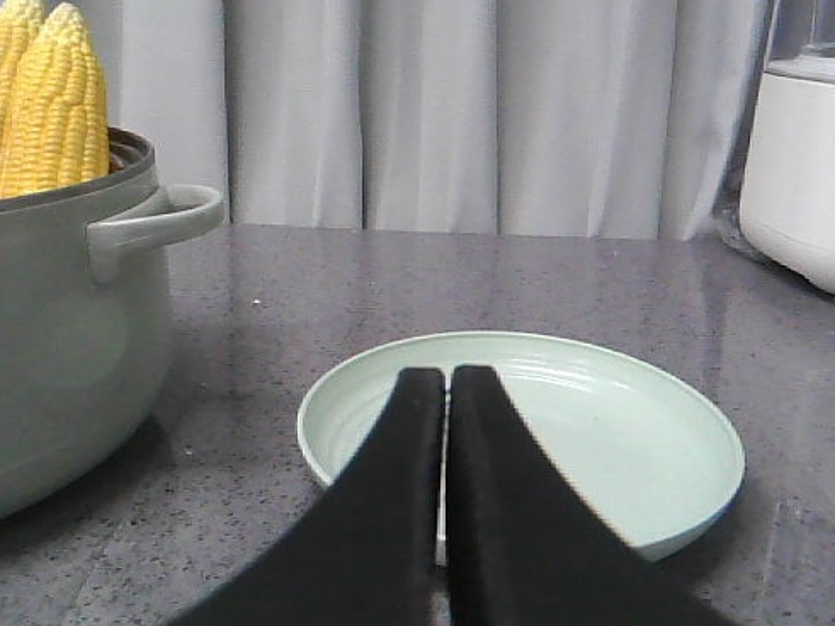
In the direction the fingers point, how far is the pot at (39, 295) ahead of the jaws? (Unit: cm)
17.8 cm.
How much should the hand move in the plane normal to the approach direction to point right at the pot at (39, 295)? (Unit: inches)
Left by 5.8 in, then down by 2.6 in.
